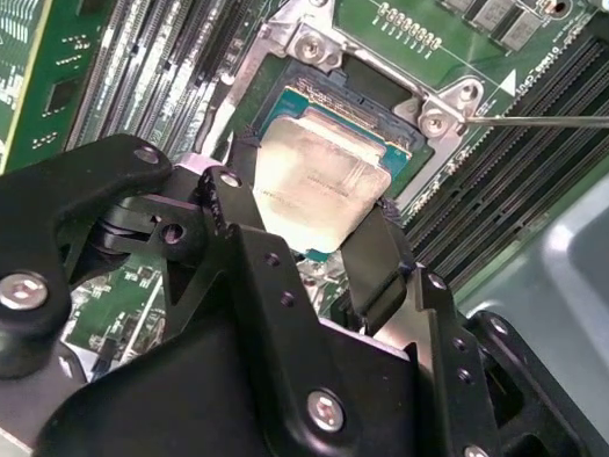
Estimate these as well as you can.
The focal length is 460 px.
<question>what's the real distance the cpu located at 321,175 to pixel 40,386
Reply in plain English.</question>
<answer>About 4 inches.</answer>
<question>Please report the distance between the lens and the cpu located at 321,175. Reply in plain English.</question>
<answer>It's roughly 6 inches from the lens.</answer>
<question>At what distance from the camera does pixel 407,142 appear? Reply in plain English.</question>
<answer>Somewhere near 6 inches.</answer>
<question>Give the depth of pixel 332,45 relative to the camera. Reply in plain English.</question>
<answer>Roughly 5 inches.</answer>
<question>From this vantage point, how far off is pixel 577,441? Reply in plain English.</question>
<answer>Pixel 577,441 sits about 4 inches away.</answer>
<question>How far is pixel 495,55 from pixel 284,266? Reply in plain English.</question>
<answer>Best guess: 4 inches.</answer>
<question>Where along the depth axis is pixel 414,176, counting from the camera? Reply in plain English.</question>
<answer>It's roughly 6 inches from the lens.</answer>
